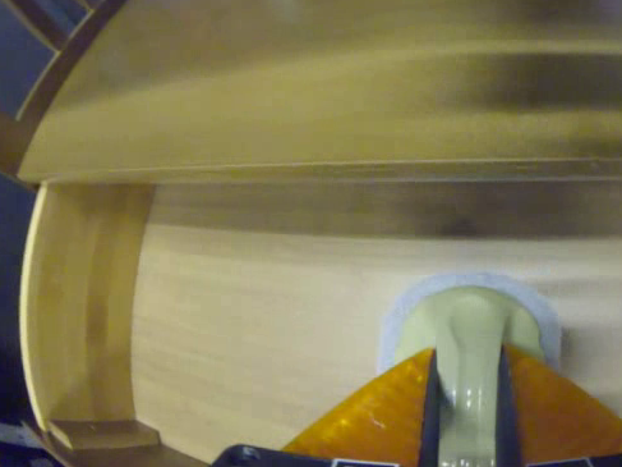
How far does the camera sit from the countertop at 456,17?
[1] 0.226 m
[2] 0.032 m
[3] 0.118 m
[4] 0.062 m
3
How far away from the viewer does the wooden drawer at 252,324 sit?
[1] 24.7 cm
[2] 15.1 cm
1
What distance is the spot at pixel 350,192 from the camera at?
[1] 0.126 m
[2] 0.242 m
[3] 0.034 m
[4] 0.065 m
2
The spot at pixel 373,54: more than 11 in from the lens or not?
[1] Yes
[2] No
2
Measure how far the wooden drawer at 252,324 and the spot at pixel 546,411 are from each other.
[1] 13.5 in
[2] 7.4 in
2
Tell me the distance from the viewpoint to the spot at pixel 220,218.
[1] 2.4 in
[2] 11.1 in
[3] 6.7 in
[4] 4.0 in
2
